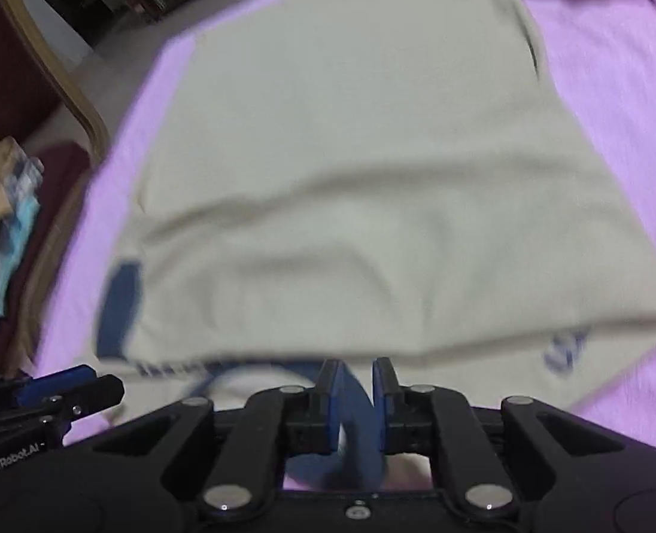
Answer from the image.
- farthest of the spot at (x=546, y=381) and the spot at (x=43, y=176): The spot at (x=43, y=176).
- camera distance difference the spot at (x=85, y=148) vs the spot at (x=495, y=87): 0.308 m.
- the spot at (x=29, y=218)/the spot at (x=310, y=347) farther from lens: The spot at (x=29, y=218).
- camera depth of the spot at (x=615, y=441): 0.064 m.
